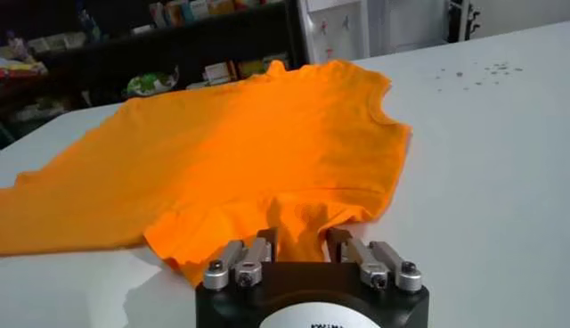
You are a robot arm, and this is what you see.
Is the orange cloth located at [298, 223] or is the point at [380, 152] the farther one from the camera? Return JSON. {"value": "point at [380, 152]"}
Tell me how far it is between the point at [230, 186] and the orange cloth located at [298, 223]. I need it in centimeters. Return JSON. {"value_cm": 9.9}
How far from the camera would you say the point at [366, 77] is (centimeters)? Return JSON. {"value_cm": 48.8}
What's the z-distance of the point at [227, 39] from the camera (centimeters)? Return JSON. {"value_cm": 179.1}
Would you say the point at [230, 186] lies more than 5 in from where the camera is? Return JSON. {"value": true}
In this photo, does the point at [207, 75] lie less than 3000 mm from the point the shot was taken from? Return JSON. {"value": true}
